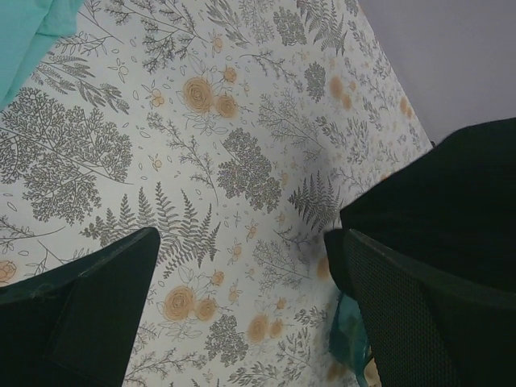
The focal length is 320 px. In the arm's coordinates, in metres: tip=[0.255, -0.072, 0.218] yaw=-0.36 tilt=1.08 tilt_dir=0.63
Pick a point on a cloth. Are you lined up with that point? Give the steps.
Cloth: pixel (33, 24)
Where the gripper would land if lowered vertically: (95, 207)
Error right in the picture ~ -0.048 m
Error up in the picture ~ 0.142 m
Picture right, in the arm's axes = (cos(yaw), sin(yaw)) = (cos(-0.36), sin(-0.36)) = (0.936, -0.352)
Picture up, in the arm's axes = (-sin(yaw), cos(yaw)) = (0.352, 0.936)
Move = error right * picture right + error up * picture up = -0.048 * (0.936, -0.352) + 0.142 * (0.352, 0.936) = (0.005, 0.150) m
Target = tip + move = (0.255, -0.072) + (0.005, 0.150) = (0.260, 0.078) m
Distance to move = sqrt(0.005**2 + 0.150**2) = 0.150 m
Lined up (within 0.02 m)? 0.150 >= 0.02, so no
